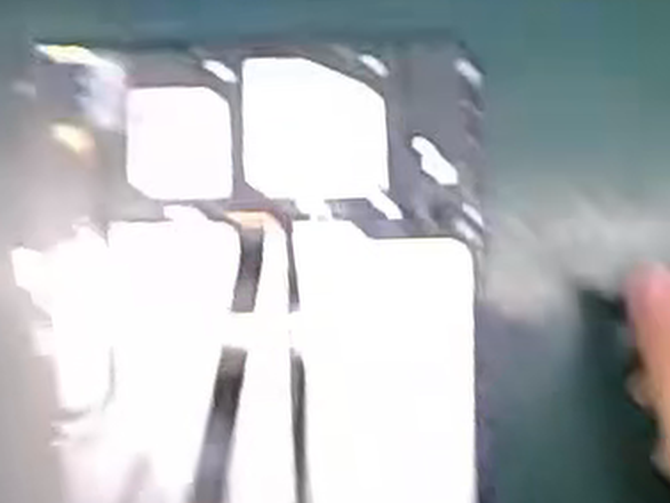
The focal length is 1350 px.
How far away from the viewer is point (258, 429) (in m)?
0.437

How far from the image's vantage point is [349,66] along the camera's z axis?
0.450 m

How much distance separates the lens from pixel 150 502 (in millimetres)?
427

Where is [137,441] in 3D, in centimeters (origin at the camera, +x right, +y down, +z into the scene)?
(-6.3, 6.1, 42.8)

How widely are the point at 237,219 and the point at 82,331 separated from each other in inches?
2.44

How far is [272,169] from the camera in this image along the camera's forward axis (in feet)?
1.453

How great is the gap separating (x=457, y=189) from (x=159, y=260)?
10.1 cm

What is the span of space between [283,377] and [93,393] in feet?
0.203

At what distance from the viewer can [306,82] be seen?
0.449 meters

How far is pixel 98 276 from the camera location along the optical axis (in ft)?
1.415

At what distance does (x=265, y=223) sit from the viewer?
440 mm

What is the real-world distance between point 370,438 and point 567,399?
0.317 ft

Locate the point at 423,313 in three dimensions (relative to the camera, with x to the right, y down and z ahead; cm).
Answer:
(2.9, 2.1, 45.0)

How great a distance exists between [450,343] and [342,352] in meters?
0.036

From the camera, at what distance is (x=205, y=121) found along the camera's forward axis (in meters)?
0.441

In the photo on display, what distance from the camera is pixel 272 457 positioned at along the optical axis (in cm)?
43.8

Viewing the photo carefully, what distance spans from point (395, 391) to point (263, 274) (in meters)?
0.058

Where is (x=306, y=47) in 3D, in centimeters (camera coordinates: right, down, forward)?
(-1.0, -6.8, 44.8)
